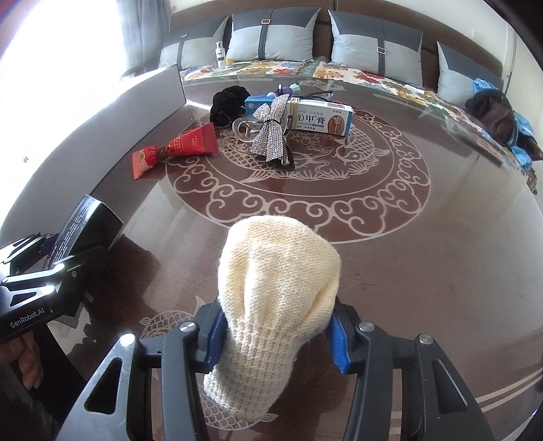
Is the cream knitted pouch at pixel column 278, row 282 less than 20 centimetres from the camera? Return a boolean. true
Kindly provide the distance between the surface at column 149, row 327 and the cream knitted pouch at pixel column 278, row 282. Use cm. 11.7
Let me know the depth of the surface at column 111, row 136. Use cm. 22.4
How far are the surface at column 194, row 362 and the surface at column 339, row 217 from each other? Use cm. 15.5
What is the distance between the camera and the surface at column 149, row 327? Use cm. 12.6
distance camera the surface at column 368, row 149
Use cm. 23.5
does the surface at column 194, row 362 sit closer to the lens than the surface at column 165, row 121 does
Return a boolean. true
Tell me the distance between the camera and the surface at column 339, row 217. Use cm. 17.6
